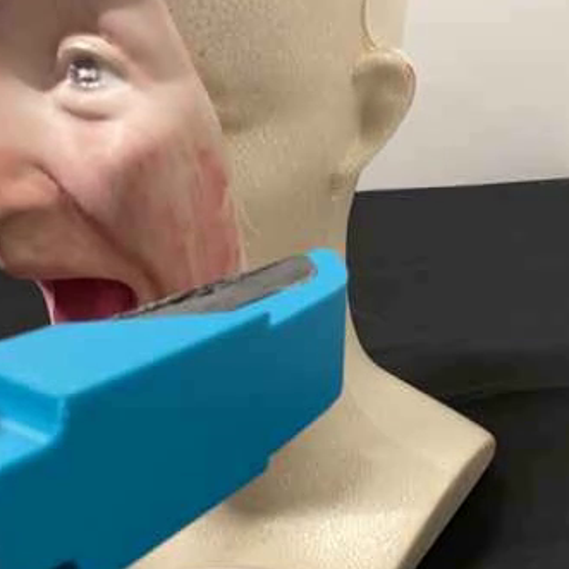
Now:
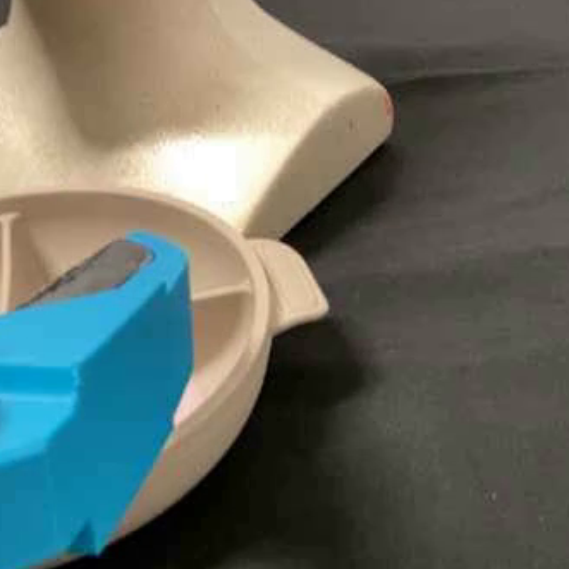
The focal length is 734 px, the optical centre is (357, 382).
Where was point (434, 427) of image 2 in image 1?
out of view
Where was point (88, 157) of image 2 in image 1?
[230, 524]
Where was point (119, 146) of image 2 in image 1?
[262, 519]
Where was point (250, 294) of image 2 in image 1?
out of view
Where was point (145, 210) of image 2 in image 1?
out of view
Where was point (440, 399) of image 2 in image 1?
out of view
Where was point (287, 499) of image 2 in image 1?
out of view
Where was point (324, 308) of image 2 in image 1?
out of view
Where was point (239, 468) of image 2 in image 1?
out of view
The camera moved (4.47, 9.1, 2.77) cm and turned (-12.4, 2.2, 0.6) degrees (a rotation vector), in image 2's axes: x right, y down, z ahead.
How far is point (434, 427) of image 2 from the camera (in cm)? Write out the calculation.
In image 1: out of view, so can't triangulate
Depth ≈ 26.8 cm
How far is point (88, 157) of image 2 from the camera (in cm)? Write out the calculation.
In image 1: (230, 524)
Lens distortion: small
Corrected for the turn = (230, 524) rotated by (12.4, -2.2, -0.6) degrees = (204, 365)
Parallax in y = 365 - 157 = 208 px
Pixels from centre = 365 - 382 = -17 px
Depth = (focal length * move down - pixels from centre * move ahead) / parallax = (734 * 9.1 - (-17) * 2.77) / 208 = (6679.4 - (-47.09)) / 208 = 6726.49 / 208 = 32.3 cm
